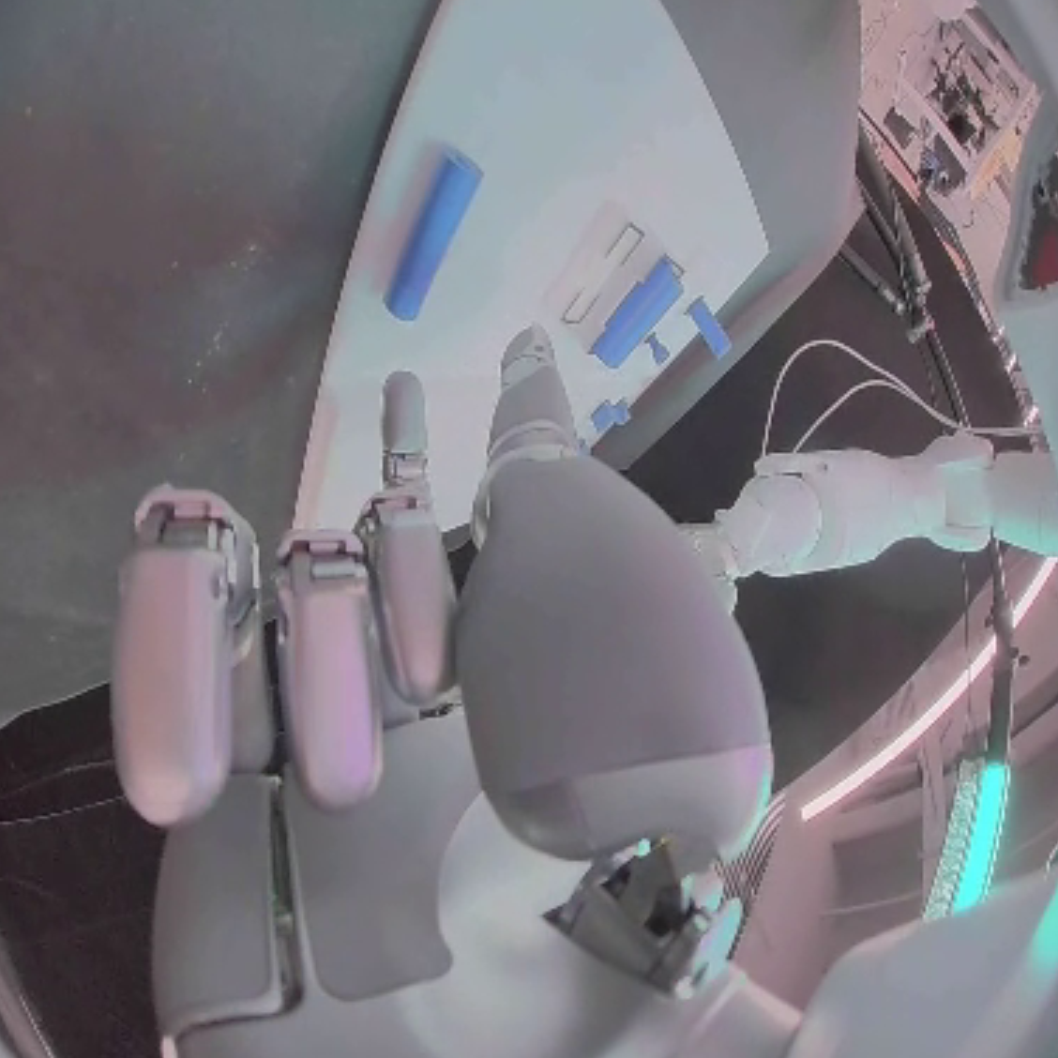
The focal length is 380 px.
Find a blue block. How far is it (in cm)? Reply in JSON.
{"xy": [457, 178], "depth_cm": 10.0}
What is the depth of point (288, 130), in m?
0.078
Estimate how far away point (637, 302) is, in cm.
19.4
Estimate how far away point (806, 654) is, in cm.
79.6
